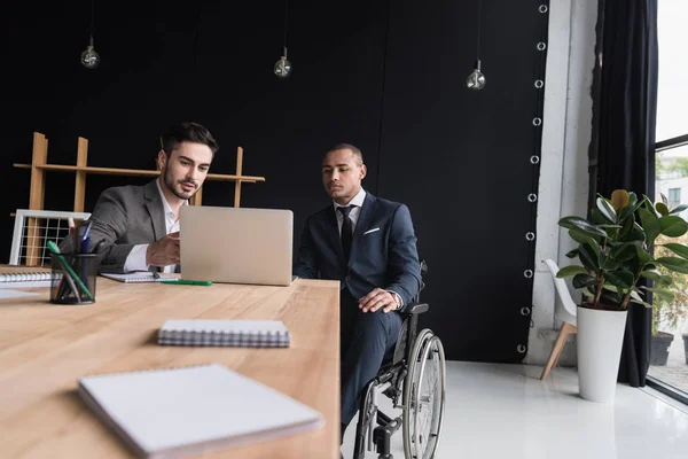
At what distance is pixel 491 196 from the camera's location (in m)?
4.36

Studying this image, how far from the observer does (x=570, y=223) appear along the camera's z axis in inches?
130

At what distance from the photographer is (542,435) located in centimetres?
273

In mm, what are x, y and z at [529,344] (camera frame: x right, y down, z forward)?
(1527, 950, 4352)

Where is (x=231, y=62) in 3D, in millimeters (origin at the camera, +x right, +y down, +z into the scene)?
(-929, -1372, 4340)

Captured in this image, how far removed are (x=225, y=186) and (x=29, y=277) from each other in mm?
2970

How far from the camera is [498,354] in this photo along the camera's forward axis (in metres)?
4.33

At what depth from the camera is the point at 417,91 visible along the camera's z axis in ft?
14.4

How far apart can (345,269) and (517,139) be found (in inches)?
97.2

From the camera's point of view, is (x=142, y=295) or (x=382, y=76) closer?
(x=142, y=295)

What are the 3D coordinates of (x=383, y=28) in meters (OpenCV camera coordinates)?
(0.33, -1.67, 4.39)

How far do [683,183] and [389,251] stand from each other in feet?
7.84

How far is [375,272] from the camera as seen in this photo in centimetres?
252

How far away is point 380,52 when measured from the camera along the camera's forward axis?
14.4 feet

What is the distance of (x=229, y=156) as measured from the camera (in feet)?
14.1

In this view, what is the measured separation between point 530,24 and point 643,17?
0.85m

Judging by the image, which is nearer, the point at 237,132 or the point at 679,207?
the point at 679,207

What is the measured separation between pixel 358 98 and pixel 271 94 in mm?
718

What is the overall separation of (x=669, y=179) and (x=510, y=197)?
3.66 feet

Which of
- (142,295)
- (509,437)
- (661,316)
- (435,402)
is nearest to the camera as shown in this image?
(142,295)

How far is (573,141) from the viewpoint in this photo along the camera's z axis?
4422mm

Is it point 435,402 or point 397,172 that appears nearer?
point 435,402

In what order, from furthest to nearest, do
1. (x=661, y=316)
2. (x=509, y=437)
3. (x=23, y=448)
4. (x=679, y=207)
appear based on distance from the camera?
(x=661, y=316) > (x=679, y=207) > (x=509, y=437) > (x=23, y=448)
